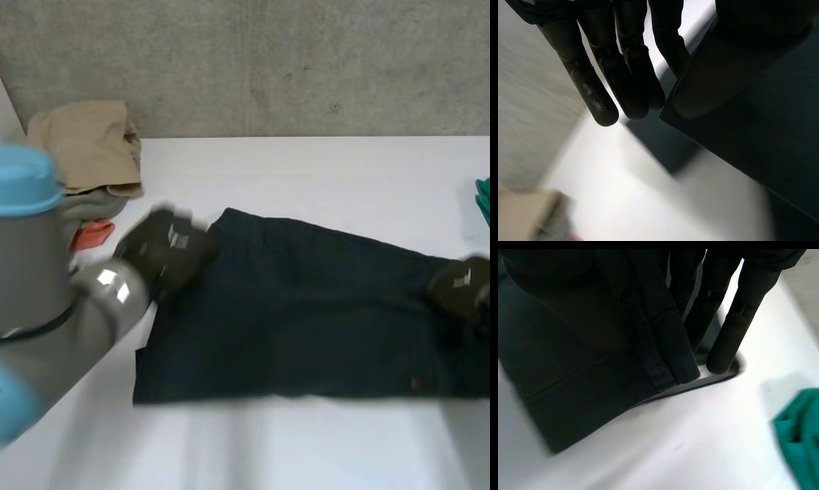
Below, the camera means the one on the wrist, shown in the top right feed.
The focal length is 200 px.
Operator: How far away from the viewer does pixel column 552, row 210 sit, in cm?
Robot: 37.1 centimetres.
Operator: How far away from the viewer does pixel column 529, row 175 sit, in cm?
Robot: 58.8 centimetres.
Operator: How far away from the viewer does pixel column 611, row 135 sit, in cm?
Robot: 45.6 centimetres.
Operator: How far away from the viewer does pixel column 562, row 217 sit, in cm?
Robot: 37.3 centimetres.
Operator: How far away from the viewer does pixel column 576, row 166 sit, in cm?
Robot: 49.2 centimetres.
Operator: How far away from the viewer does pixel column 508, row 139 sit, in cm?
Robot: 55.0 centimetres.
